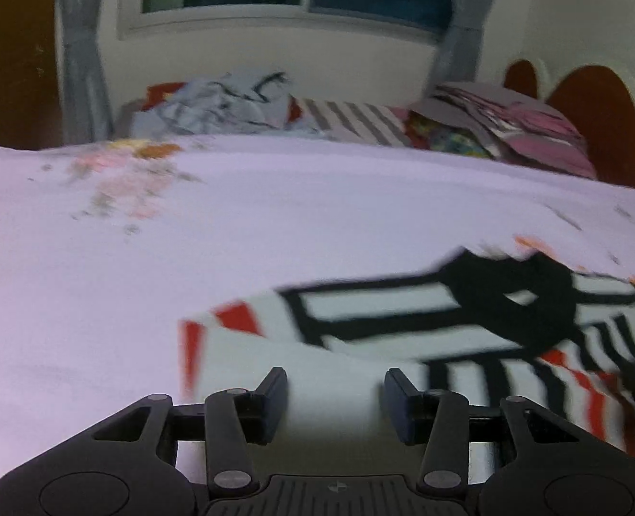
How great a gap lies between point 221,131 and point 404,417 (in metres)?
1.131

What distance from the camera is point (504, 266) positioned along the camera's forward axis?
0.956 ft

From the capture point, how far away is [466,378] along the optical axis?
0.190 m

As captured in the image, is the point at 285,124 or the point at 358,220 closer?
the point at 358,220

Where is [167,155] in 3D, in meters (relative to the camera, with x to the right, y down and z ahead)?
(-0.176, -0.123, 0.384)

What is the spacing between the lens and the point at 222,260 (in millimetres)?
261

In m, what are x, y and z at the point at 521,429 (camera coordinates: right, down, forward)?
(0.049, 0.041, 0.069)

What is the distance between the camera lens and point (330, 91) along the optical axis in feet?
5.513

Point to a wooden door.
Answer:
(3, 55)

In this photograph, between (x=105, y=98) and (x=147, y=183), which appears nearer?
(x=147, y=183)

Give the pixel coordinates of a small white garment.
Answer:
(367, 371)

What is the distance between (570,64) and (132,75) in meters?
2.080

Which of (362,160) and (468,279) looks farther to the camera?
(362,160)

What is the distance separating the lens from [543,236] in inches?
14.01

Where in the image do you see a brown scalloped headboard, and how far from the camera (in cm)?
(592, 117), 112.2 cm

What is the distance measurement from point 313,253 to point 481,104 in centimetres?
113.1

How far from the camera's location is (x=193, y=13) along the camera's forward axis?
52.36 inches

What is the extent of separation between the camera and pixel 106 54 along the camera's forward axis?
1.307m

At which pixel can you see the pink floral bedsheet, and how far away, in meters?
[195, 266], 0.254 meters

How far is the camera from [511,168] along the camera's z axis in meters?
0.493

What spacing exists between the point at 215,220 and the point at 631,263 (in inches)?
20.47

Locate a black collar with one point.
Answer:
(515, 304)
